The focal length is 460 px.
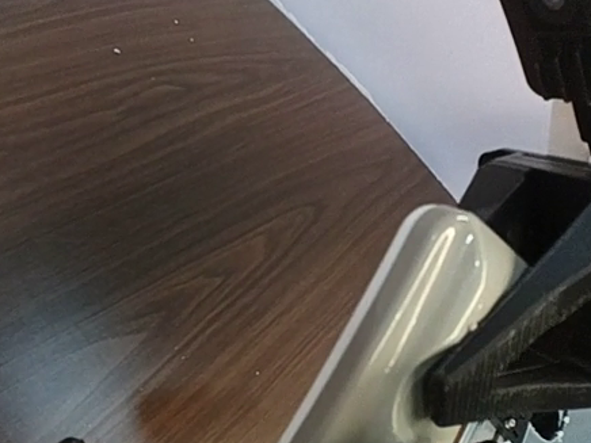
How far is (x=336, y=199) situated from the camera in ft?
1.618

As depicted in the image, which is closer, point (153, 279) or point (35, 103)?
point (153, 279)

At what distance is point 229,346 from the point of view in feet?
1.103

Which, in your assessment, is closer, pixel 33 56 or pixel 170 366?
pixel 170 366

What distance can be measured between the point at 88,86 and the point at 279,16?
1.224 ft

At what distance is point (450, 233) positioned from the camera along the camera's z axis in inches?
3.69

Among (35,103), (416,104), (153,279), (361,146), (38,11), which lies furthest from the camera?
(416,104)

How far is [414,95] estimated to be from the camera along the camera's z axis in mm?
675

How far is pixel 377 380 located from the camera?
0.092 m

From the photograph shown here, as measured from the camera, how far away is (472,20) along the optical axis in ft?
1.890

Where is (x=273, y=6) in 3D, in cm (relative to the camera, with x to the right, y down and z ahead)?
(-3.3, -34.7, 68.0)

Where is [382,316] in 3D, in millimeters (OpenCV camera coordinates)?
(18, 20, 94)

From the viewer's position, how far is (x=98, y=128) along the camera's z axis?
378 millimetres

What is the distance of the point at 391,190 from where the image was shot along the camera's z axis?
0.560 metres

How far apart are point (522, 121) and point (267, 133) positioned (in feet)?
1.216

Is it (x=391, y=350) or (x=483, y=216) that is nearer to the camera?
(x=391, y=350)

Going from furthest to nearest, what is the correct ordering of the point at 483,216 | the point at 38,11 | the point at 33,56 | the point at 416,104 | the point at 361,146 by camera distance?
the point at 416,104 > the point at 361,146 > the point at 38,11 > the point at 33,56 > the point at 483,216

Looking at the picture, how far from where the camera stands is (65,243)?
308mm

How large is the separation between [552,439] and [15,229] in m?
0.625

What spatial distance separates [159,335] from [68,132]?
195 millimetres

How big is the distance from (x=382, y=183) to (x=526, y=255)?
0.424 m

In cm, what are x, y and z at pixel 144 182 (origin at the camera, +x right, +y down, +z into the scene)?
(-12.9, -3.4, 37.4)

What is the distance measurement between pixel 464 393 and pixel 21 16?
0.522 m
